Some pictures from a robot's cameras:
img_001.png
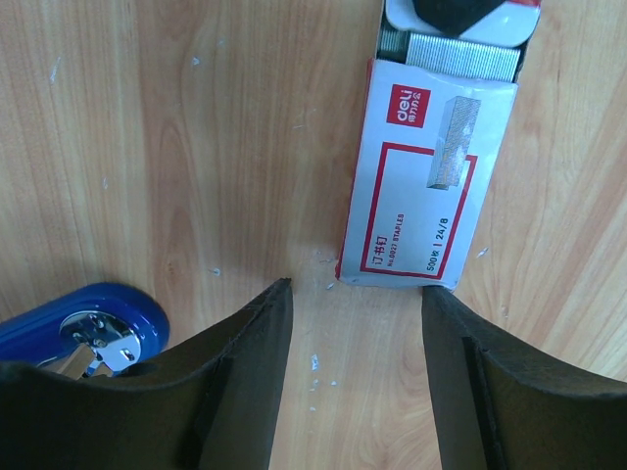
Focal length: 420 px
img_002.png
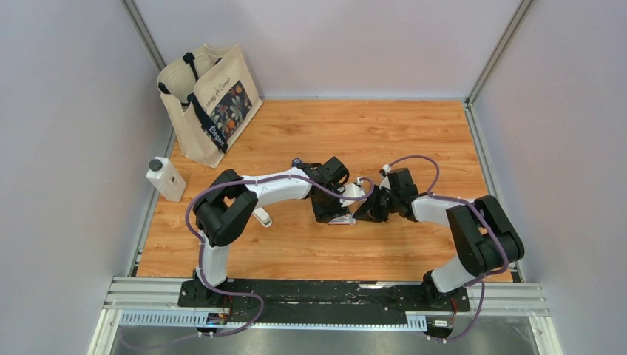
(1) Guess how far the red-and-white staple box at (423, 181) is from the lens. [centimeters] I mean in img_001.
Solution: 11.8
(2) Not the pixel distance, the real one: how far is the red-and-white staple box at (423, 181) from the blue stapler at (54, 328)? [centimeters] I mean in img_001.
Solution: 13.8
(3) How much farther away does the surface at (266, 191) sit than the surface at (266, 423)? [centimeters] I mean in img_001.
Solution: 3.2
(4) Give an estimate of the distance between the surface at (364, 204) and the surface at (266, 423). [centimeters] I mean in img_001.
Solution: 6.4
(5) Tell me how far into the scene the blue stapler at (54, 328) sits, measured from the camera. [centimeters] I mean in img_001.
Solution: 16.0
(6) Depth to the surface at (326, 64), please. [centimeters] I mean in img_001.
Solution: 11.7
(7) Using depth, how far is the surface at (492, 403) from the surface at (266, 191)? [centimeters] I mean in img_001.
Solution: 9.2
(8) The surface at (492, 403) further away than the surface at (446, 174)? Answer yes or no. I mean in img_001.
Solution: No.
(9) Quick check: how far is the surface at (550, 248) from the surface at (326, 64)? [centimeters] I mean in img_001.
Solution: 9.5
